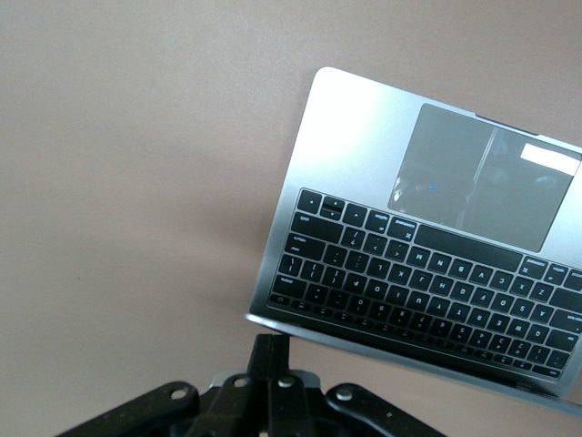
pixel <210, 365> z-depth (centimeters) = 32.1
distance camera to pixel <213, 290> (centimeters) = 30.5
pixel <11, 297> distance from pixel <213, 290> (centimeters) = 17.9
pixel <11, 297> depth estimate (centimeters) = 30.7
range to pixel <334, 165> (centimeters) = 27.5
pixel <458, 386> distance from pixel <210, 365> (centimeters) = 23.1
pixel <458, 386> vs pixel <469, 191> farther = pixel <458, 386>
